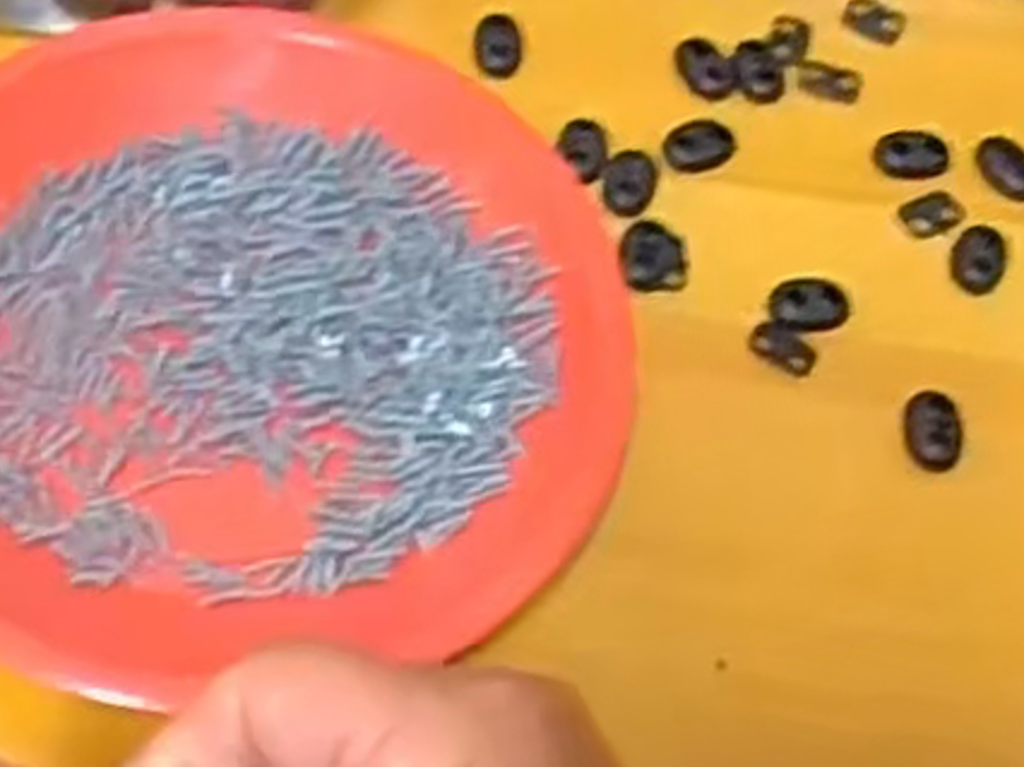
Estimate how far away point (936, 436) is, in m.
0.416
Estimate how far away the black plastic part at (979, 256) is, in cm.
45.0
